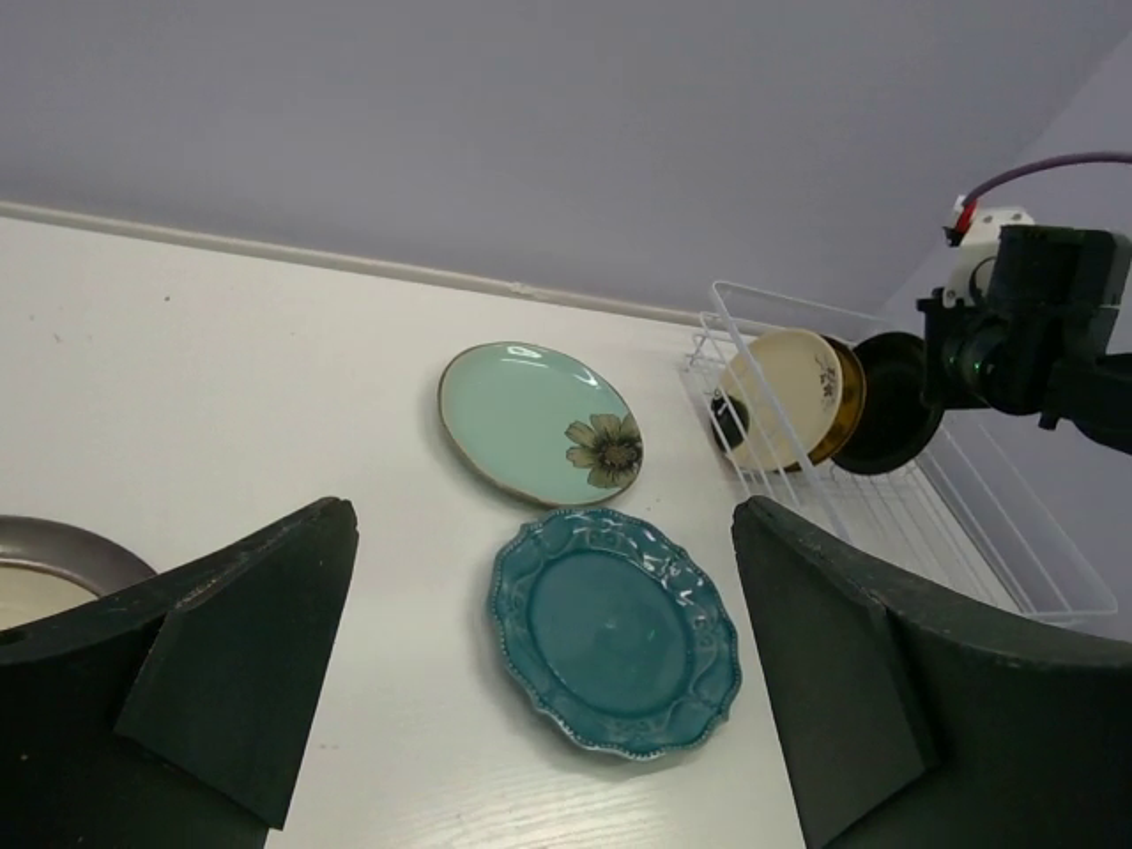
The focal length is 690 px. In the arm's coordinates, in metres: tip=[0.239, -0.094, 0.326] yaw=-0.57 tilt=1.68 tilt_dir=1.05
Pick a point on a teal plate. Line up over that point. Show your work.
Teal plate: at (614, 628)
Spot straight below the gripper: below the image
Offset right in the image: about 0.170 m
Offset up in the image: about 0.178 m
Image right, in the arm's axes = (cos(yaw), sin(yaw)) = (cos(-0.57), sin(-0.57)) = (0.842, -0.540)
Image up, in the arm's axes = (-sin(yaw), cos(yaw)) = (0.540, 0.842)
Move = offset right * image right + offset up * image up = 0.170 * (0.842, -0.540) + 0.178 * (0.540, 0.842) = (0.239, 0.058) m
Goal = tip + move = (0.239, -0.094) + (0.239, 0.058) = (0.478, -0.036) m
Length of the move = sqrt(0.239^2 + 0.058^2) = 0.246 m
Lined up before the move (within 0.02 m)? 0.246 >= 0.02, so no
